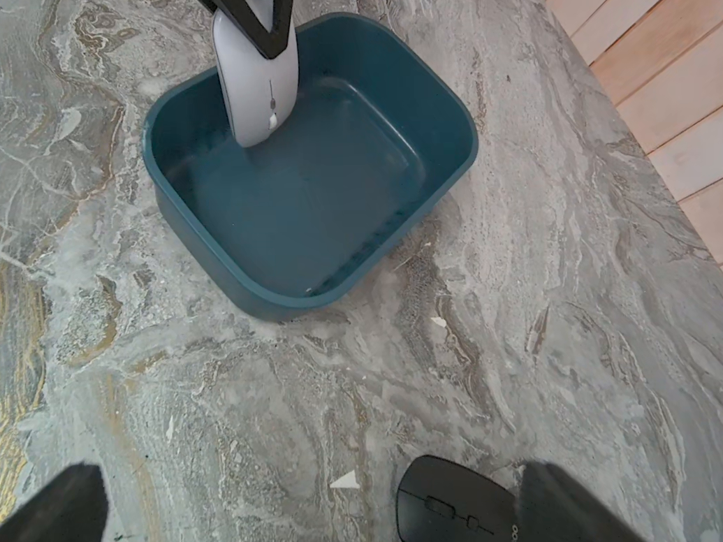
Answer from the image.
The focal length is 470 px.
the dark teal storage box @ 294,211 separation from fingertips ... 10.8 inches
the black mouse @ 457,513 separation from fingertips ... 9.0 inches
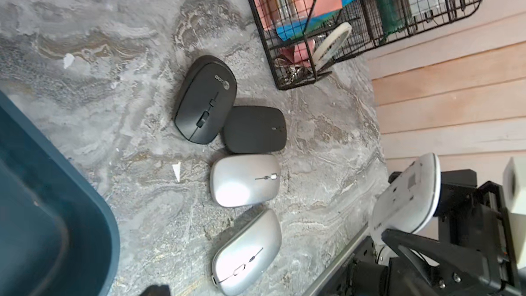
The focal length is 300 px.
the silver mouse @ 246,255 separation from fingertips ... 10.3 inches
